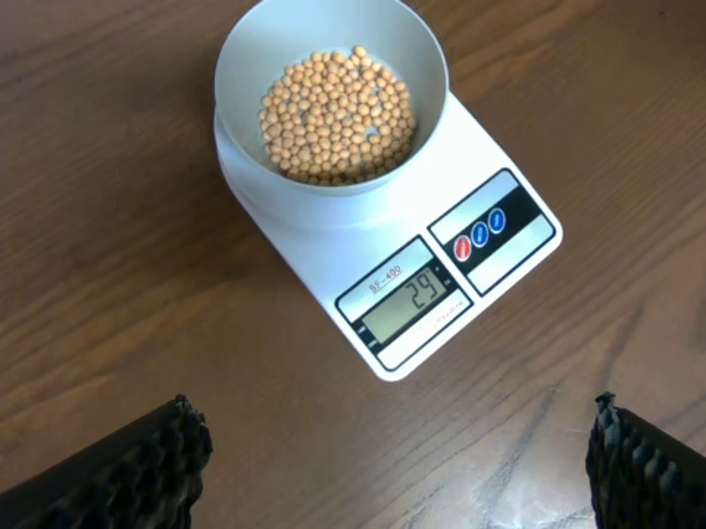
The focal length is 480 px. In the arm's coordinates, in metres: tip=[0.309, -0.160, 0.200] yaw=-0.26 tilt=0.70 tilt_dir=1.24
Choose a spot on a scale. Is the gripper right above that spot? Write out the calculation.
Scale: pixel (406, 247)
Going straight down, the gripper lands at: (379, 397)
Offset right in the picture: about 0.014 m
Offset up in the picture: about 0.090 m
Picture right, in the arm's axes = (cos(yaw), sin(yaw)) = (cos(-0.26), sin(-0.26)) = (0.966, -0.257)
Picture up, in the arm's axes = (-sin(yaw), cos(yaw)) = (0.257, 0.966)
Move = offset right * picture right + offset up * picture up = 0.014 * (0.966, -0.257) + 0.090 * (0.257, 0.966) = (0.037, 0.083) m
Goal = tip + move = (0.309, -0.160) + (0.037, 0.083) = (0.346, -0.077) m
Distance to move = sqrt(0.037^2 + 0.083^2) = 0.091 m
Lined up (within 0.02 m)? 0.091 >= 0.02, so no
